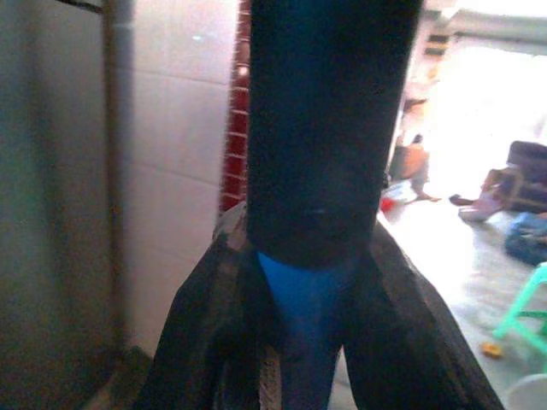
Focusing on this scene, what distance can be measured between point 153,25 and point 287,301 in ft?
2.818

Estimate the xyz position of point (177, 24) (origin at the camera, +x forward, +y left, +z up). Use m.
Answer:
(0.776, 0.212, 0.394)

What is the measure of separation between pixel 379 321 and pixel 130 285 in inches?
39.78

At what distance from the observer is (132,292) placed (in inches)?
38.22

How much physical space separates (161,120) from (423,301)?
2.894 ft

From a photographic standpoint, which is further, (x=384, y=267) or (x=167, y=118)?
(x=167, y=118)

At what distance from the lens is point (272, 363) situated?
6.8 cm

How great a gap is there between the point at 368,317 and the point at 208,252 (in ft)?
0.108

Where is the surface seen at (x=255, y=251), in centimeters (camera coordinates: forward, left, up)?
(6.5, 0.3, -0.9)

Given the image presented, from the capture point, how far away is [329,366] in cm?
7.3

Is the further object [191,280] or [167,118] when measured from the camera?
[167,118]

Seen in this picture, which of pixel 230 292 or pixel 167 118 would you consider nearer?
pixel 230 292

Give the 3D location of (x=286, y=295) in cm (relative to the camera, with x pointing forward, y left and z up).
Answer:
(6.8, -0.3, -1.9)

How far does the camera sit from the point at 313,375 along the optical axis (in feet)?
0.230

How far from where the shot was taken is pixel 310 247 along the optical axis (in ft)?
0.210

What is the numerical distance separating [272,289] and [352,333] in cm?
1.8

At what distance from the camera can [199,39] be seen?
756 mm

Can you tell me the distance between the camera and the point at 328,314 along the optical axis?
0.070 metres

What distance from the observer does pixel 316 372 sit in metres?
0.070

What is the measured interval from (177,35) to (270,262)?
843 millimetres

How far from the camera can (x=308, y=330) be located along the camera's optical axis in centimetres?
7.0
